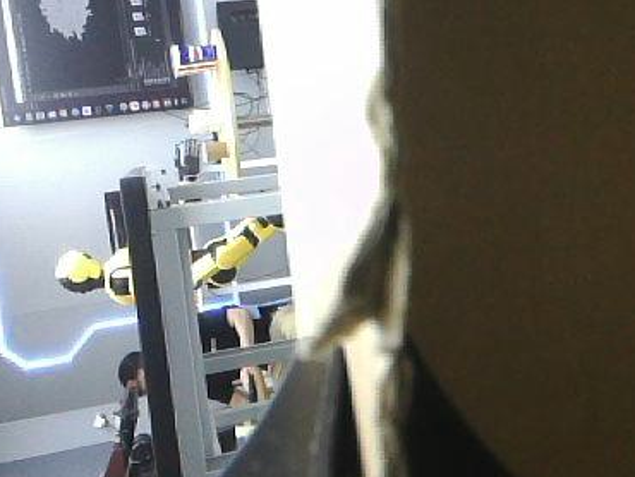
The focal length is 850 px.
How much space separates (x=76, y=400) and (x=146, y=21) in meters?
2.26

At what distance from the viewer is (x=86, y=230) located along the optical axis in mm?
4990

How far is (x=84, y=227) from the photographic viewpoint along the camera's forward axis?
498.4 centimetres

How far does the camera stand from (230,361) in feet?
7.90

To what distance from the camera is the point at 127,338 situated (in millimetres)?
5192

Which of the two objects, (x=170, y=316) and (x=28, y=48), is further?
(x=28, y=48)

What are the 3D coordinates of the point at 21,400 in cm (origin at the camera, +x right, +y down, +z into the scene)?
(-171.4, 93.4, 512.9)

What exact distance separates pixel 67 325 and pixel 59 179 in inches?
33.89

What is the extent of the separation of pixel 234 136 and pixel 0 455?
2.70m

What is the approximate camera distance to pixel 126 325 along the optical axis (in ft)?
16.97

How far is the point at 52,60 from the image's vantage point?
478.7 cm

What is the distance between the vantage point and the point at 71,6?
4.75m

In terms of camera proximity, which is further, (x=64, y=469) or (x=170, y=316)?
(x=64, y=469)

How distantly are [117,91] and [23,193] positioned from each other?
2.554 ft

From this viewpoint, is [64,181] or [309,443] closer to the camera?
[309,443]

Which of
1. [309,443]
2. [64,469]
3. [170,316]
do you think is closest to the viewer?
[309,443]

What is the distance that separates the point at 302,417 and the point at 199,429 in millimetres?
1707

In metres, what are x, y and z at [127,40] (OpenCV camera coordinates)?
(-1.079, -1.133, 4.822)

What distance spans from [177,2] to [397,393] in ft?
16.36

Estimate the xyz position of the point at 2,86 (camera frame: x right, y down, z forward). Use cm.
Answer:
(-174.7, -85.0, 476.6)

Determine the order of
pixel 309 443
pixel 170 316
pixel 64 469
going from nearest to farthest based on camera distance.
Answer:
pixel 309 443
pixel 170 316
pixel 64 469

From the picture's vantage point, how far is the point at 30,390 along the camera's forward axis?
512.3 centimetres

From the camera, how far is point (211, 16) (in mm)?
4863
